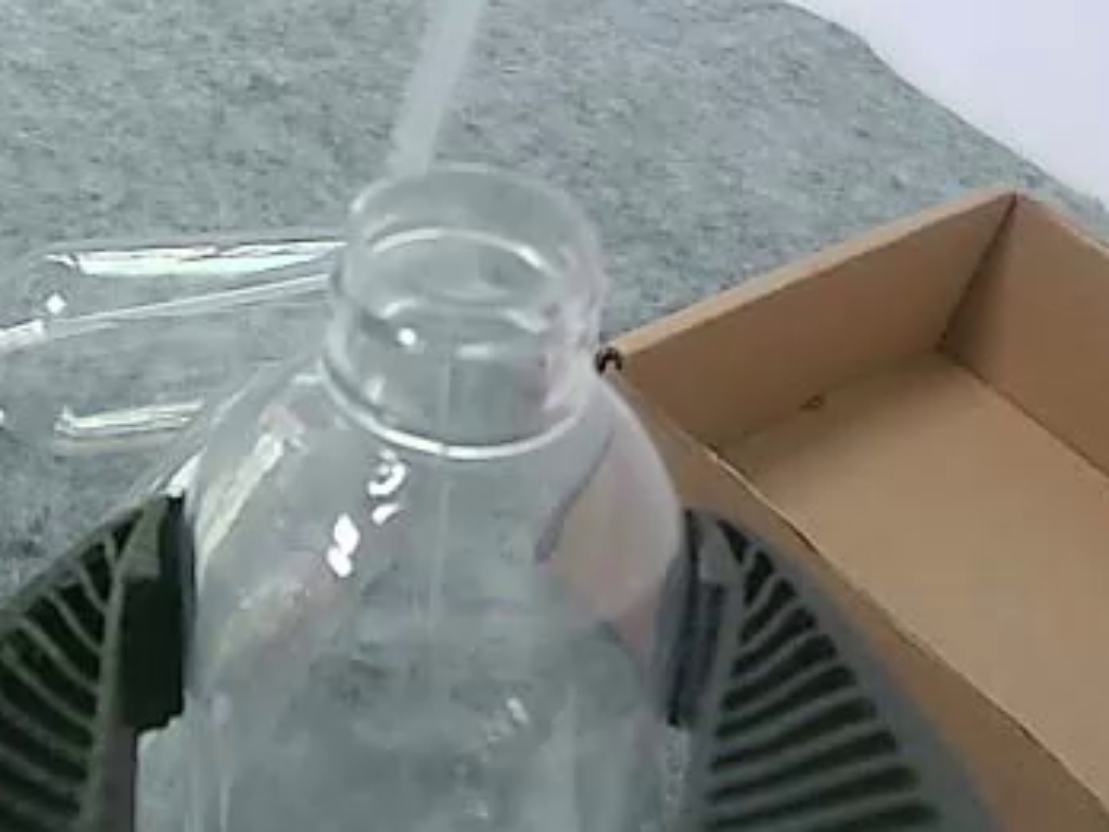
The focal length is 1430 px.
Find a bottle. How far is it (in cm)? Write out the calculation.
Pixel: (434, 521)
Endpoints: (192, 591), (680, 591)
Size in pixels = 680 - 192 = 488 px
True size: about 4.2 cm
Distance from the camera = focal length * true size / size in pixels = 1430 * 4.2 / 488 = 12.3 cm
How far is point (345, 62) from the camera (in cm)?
44.4
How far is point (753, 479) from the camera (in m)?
0.329
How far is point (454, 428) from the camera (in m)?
0.116
